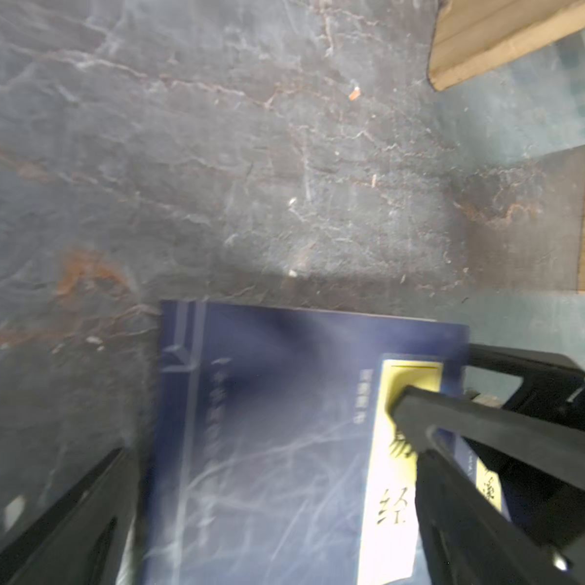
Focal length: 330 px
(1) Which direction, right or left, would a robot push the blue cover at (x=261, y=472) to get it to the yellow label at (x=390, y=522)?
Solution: right
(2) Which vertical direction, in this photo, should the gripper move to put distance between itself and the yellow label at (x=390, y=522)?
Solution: up
